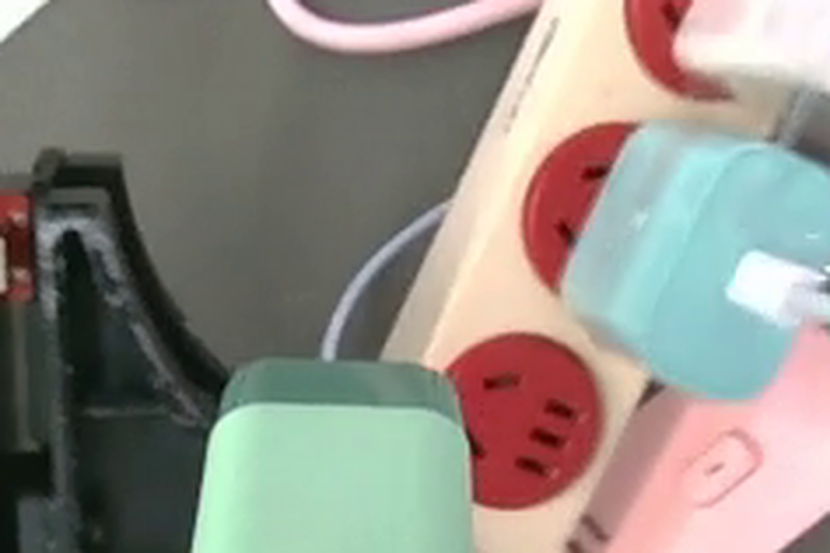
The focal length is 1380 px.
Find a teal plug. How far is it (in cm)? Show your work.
Location: (723, 253)
Opposite edges: (646, 370), (760, 142)
Span in the image = √((760 − 646)² + (370 − 142)²) = 255 px
Real span ≈ 4.1 cm
Distance from the camera = focal length × real span / span in the image = 1380 × 4.1 / 255 = 22.2 cm
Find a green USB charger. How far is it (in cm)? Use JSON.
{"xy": [330, 526], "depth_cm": 12.4}
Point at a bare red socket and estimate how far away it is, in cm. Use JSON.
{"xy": [516, 421], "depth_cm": 27.6}
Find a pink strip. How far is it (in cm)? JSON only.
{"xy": [740, 502], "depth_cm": 30.3}
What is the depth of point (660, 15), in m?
0.256
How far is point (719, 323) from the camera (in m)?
0.227
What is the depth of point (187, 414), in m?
0.248
